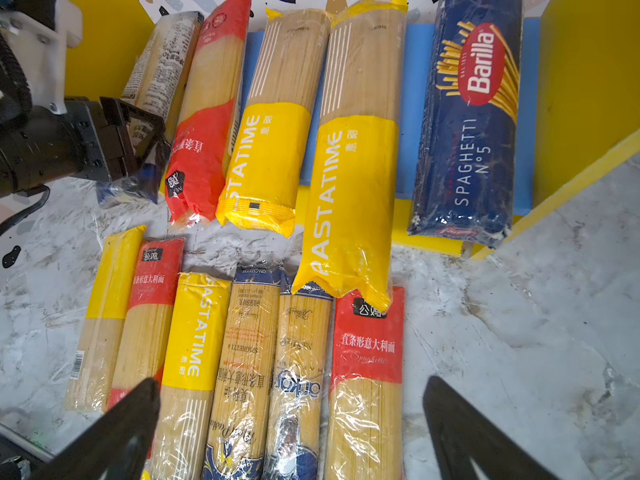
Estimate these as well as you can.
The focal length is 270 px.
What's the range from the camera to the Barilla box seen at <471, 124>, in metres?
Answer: 0.218 metres
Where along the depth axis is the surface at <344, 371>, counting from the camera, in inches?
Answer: 12.9 inches
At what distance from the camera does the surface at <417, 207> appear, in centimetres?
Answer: 21.7 centimetres
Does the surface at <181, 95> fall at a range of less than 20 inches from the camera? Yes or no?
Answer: yes
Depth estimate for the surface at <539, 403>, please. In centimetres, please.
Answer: 31.7 centimetres
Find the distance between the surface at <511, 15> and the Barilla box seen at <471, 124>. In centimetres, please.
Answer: 11.5 centimetres
